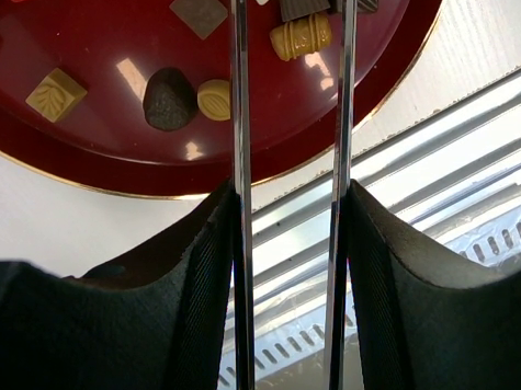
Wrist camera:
To reach the tan ribbed round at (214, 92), which way would the round glossy red plate at (104, 26) need to slide across the image, right or left? -> Right
Looking at the gripper camera image, is the tan ribbed round narrower than 4 centimeters? (yes/no) -> Yes
On screen, is the round glossy red plate at (104, 26) positioned down or up compared with the tan ribbed round? -> Up
